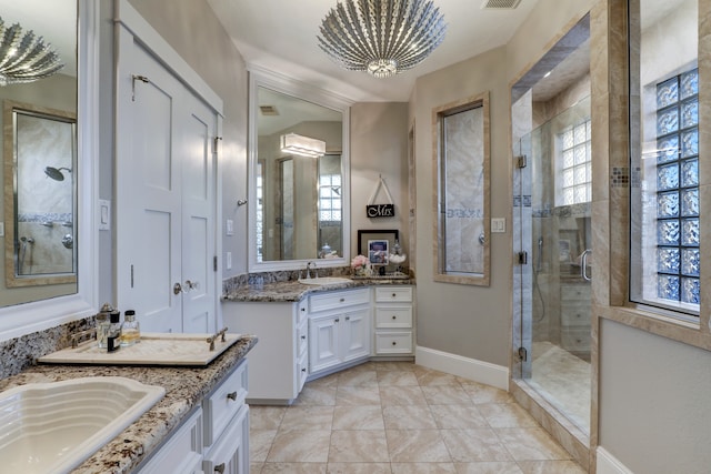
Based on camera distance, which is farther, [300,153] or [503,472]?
[300,153]

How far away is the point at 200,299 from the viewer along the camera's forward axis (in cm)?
215

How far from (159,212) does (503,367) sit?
2.59 metres

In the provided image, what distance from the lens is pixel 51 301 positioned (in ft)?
3.54

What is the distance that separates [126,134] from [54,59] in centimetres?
37

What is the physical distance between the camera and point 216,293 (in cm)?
238

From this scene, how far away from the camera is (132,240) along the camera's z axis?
1.48 metres

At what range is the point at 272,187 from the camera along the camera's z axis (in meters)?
3.19

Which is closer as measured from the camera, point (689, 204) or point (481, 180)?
point (689, 204)

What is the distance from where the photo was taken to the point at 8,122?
0.92m

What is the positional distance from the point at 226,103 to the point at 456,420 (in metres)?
2.66

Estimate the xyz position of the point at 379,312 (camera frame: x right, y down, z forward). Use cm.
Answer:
(22, 71, 335)

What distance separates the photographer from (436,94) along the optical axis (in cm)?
318

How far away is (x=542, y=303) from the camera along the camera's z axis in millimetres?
2930

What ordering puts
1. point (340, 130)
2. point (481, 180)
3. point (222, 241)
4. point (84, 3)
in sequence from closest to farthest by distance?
1. point (84, 3)
2. point (222, 241)
3. point (481, 180)
4. point (340, 130)

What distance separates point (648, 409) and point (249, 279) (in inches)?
100

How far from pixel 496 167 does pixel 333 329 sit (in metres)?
1.86

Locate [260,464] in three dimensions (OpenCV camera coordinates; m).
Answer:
(-0.49, 1.18, 1.85)

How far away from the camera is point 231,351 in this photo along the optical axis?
1156 millimetres

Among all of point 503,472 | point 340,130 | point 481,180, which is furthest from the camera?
point 340,130

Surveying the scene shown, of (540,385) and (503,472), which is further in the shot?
(540,385)

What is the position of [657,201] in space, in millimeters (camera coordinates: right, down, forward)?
(1306, -154, 1539)

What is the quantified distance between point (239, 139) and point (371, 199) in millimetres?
1502
